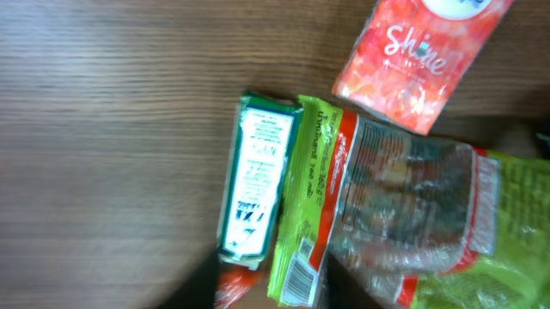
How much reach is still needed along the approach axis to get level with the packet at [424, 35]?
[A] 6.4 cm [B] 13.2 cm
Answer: [A]
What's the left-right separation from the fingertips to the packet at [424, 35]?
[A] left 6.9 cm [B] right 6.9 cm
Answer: [B]
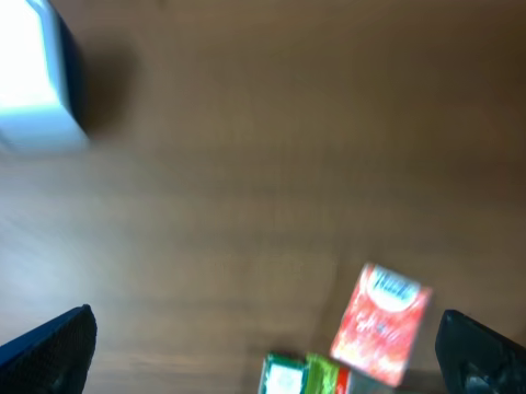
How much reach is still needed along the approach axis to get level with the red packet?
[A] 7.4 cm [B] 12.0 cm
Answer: [B]
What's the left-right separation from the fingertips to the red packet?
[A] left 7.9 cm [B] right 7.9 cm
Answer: [B]
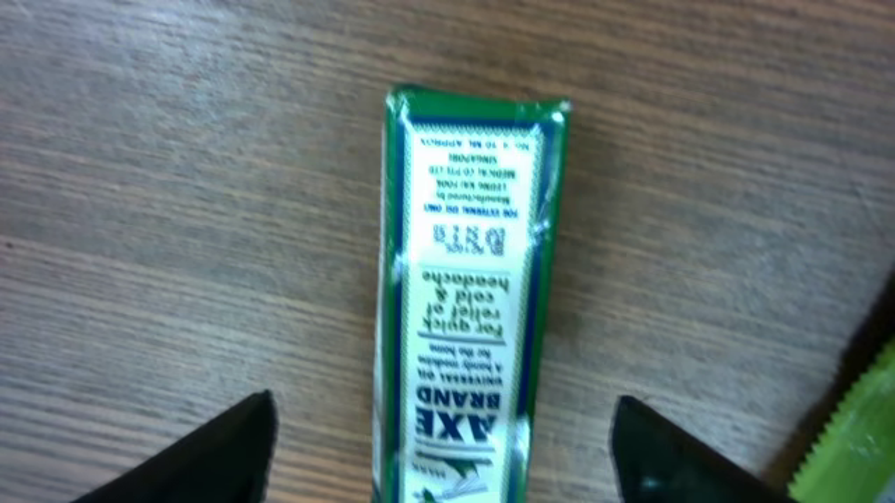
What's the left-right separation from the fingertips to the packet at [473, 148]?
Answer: right 0.5 cm
